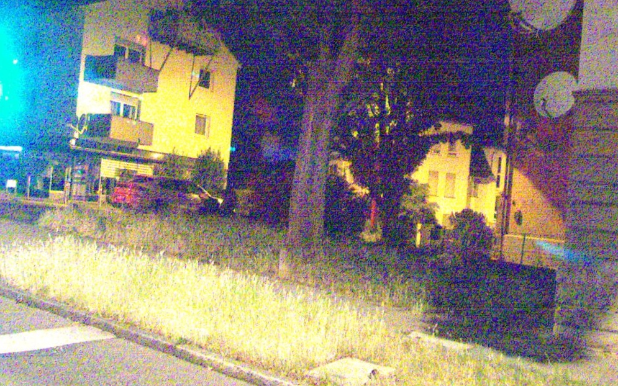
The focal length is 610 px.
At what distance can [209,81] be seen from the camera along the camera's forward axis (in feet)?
130

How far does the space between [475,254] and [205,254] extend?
632cm

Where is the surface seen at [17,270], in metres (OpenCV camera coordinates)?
(-3.48, 0.90, 7.61)

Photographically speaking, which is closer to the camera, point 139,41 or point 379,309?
point 379,309

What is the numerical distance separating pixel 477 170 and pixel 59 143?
26836 mm

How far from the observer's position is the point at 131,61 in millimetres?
30778

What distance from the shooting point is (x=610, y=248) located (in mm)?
6839

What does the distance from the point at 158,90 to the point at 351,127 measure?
14636 mm

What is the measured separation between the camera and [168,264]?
8851 mm

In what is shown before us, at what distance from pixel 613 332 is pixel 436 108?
15.4 metres

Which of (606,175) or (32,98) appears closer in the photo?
(606,175)

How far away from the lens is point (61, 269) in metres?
7.23

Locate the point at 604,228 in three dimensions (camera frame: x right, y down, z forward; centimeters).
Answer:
(344, 40, 690)

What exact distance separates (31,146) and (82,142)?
2.84 metres

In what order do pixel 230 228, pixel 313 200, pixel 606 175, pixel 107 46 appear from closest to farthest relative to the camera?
pixel 606 175, pixel 313 200, pixel 230 228, pixel 107 46

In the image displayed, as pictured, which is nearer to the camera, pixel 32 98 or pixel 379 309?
pixel 379 309

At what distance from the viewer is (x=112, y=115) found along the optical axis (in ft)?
98.3

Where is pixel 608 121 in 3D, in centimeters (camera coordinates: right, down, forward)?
(349, -80, 694)

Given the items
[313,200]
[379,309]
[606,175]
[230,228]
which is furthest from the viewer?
[230,228]

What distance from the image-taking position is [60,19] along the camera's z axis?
103ft

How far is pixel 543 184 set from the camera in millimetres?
20357

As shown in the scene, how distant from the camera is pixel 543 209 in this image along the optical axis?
66.1 ft

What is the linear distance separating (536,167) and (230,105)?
22.4 m
